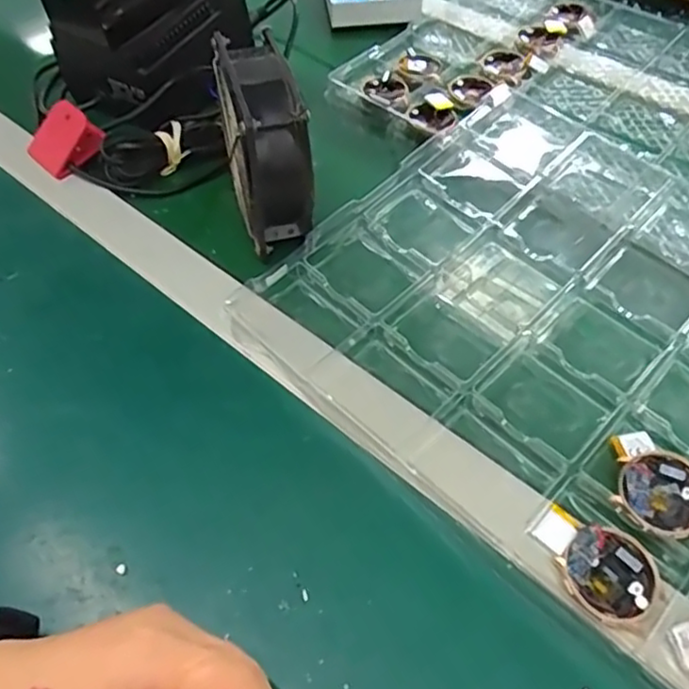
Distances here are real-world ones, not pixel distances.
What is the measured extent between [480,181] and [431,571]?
0.303m

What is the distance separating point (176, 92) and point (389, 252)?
243 mm

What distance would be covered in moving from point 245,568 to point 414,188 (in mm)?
286

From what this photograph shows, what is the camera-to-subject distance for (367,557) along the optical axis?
0.338 m

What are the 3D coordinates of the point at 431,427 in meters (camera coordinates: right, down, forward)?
(0.050, 0.047, 0.377)

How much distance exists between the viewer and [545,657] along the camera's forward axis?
308 millimetres

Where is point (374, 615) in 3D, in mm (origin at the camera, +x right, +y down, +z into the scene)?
(14, 130, 322)

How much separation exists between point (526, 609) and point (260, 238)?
0.288m

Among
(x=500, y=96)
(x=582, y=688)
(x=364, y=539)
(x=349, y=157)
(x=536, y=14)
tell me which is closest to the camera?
(x=582, y=688)

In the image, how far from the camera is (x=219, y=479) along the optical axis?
0.365 meters

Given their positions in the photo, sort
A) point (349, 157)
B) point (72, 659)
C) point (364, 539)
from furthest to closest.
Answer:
point (349, 157) → point (364, 539) → point (72, 659)

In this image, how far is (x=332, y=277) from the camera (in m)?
0.456

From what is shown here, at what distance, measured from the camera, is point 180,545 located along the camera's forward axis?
34.4cm

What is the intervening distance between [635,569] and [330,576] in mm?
150

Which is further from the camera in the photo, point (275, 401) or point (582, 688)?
point (275, 401)

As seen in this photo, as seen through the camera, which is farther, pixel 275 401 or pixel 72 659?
pixel 275 401

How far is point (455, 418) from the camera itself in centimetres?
38.7

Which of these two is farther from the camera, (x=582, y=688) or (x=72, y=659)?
(x=582, y=688)

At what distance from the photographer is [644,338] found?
41.5cm

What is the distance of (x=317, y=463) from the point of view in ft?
1.218

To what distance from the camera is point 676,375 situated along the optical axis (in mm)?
401

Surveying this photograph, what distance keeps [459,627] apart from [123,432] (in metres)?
0.217

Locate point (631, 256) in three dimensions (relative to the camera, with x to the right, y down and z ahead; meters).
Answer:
(0.202, -0.062, 0.456)
